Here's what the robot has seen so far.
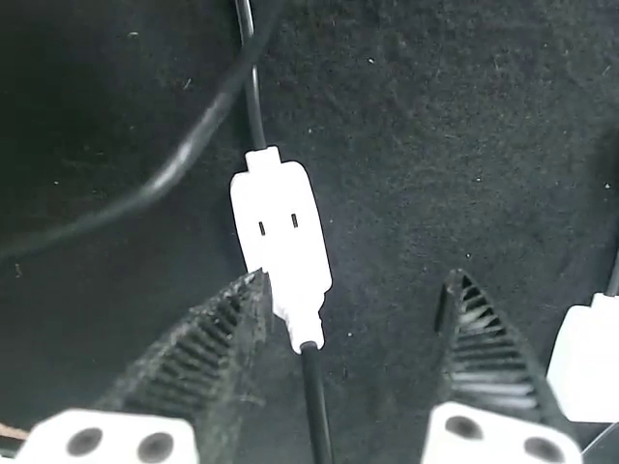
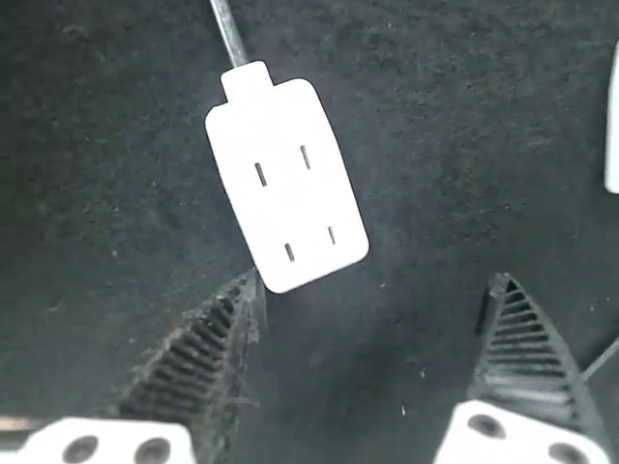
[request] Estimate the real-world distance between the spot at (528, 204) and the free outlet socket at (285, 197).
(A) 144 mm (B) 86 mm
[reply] B
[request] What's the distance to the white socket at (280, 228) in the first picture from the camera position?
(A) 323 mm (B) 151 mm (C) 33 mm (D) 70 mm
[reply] B
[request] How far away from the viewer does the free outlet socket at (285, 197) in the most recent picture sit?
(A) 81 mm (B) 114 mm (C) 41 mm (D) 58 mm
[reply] B
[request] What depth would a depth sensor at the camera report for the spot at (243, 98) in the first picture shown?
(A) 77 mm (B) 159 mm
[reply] B
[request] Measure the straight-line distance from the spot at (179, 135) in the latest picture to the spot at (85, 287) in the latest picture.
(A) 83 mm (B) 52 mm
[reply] B
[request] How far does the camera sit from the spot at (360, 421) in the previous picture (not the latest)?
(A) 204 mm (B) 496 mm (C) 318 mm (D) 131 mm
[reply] A
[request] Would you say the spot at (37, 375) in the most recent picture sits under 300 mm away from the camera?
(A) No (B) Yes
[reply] B
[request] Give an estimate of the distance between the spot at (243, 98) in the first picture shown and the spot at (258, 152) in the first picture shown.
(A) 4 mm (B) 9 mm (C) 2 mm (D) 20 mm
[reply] D
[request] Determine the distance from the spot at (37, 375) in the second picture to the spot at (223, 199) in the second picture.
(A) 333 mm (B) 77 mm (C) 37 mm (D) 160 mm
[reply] B
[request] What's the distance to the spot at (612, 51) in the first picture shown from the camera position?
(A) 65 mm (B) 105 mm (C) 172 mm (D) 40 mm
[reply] C
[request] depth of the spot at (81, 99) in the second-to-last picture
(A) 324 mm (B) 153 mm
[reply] B
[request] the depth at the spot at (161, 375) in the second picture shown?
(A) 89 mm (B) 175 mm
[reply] A
